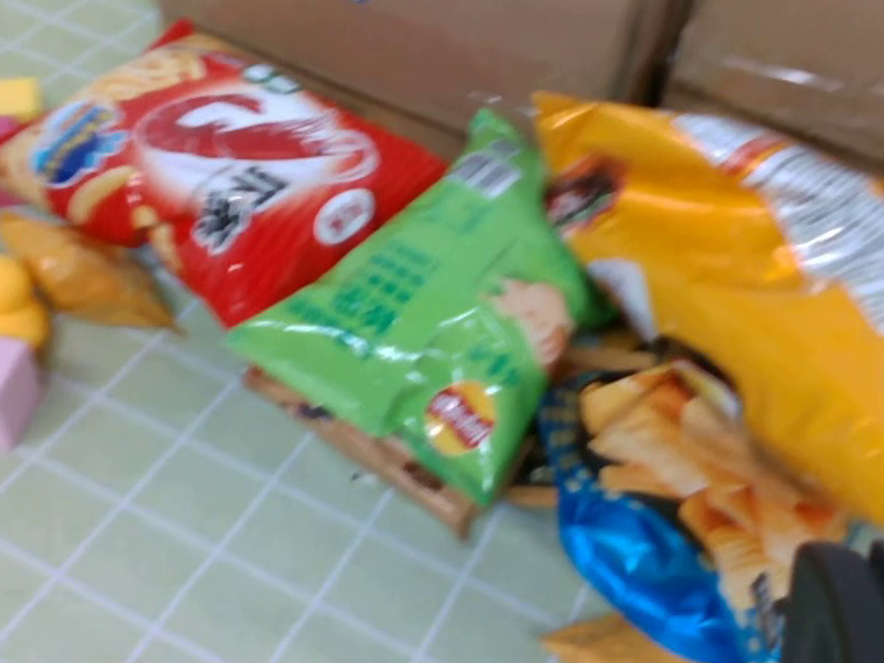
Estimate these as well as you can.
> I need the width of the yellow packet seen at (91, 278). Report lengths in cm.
3.6
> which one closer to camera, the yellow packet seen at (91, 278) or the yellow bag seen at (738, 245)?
yellow bag
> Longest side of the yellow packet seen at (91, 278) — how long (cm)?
8.1
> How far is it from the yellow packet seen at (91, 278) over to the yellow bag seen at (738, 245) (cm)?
28.3
